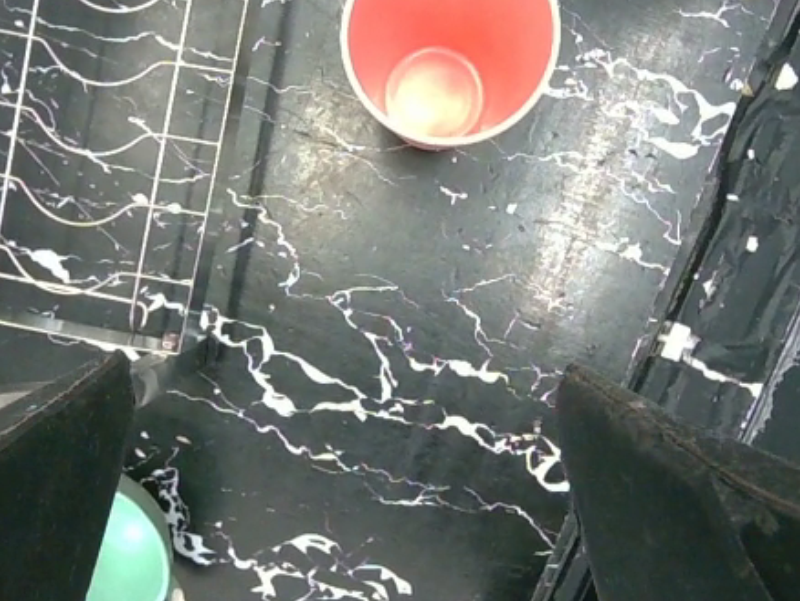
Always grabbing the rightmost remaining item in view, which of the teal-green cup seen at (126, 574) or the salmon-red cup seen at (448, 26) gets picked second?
The teal-green cup.
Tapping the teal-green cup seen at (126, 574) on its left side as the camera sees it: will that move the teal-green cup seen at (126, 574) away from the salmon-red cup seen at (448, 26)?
No.
